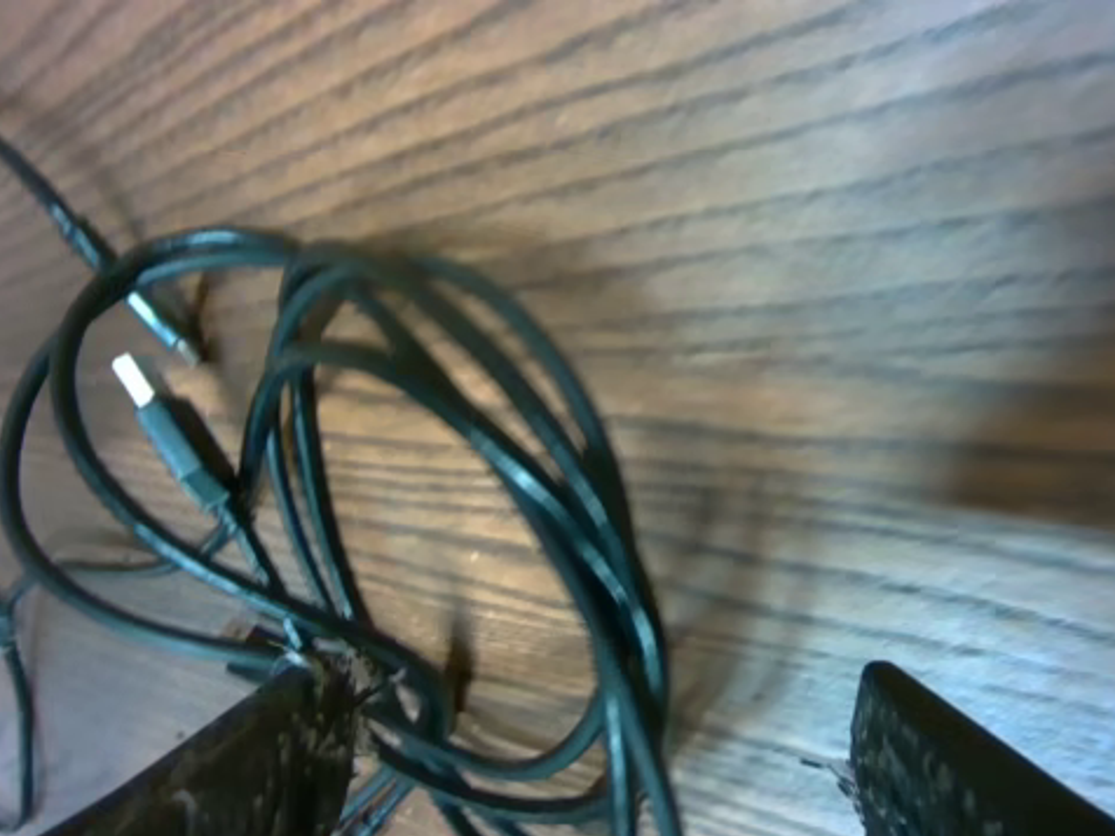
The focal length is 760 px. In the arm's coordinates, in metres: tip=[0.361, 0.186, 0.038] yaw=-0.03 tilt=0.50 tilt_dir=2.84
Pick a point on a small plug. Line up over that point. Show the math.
Small plug: at (190, 453)
Where the gripper would land: (735, 547)
Offset right in the image ≈ -0.132 m
Offset up in the image ≈ -0.001 m
Image right, in the arm's axes = (cos(yaw), sin(yaw)) = (cos(-0.03), sin(-0.03)) = (1.000, -0.030)
Image up, in the arm's axes = (-sin(yaw), cos(yaw)) = (0.030, 1.000)
Move = offset right × image right + offset up × image up = -0.132 × (1.000, -0.030) + (-0.001) × (0.030, 1.000) = (-0.132, 0.003) m
Goal = tip + move = (0.361, 0.186) + (-0.132, 0.003) = (0.229, 0.189) m
Distance to move = √((-0.132)² + 0.003²) = 0.132 m
Lined up already (within 0.02 m)? 0.132 ≥ 0.02, so no
